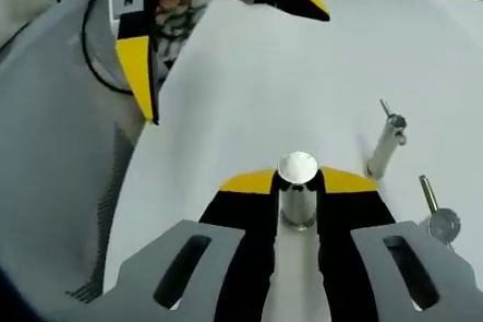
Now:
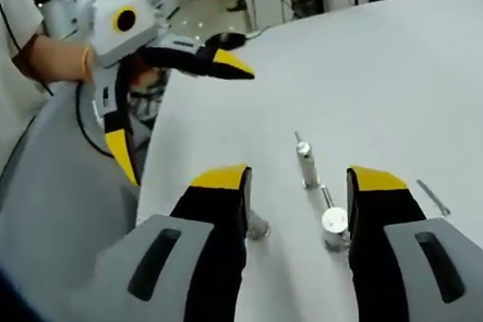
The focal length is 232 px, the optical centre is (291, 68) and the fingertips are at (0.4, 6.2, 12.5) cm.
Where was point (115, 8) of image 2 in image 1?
out of view
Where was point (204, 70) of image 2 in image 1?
out of view
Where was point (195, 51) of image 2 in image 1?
out of view
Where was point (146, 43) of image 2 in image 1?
out of view
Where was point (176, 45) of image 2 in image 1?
out of view
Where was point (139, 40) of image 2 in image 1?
out of view
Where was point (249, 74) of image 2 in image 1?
[322, 13]
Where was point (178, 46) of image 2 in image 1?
out of view
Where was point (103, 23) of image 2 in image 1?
out of view
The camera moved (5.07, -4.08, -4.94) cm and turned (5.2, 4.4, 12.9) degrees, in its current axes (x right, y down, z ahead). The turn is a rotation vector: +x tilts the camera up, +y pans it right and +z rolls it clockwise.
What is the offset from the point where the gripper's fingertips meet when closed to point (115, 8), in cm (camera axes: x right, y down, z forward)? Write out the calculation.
In image 1: out of view, so can't triangulate
Estimated depth ~ 17.4 cm
Right of the camera ~ -17.4 cm
Down from the camera ~ -5.9 cm
From the fingertips = (right, down, depth) - fingertips = (-17.4, -5.9, 17.4) - (0.4, 6.2, 12.5) = (-17.8, -12.1, 4.9) cm
Between the fingers? no
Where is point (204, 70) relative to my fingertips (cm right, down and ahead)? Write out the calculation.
In image 1: out of view, so can't triangulate
Estimated depth ~ 23.7 cm
Right of the camera ~ -9.4 cm
Down from the camera ~ 0.3 cm
From the fingertips = (right, down, depth) - fingertips = (-9.4, 0.3, 23.7) - (0.4, 6.2, 12.5) = (-9.8, -5.9, 11.2) cm
Between the fingers? no
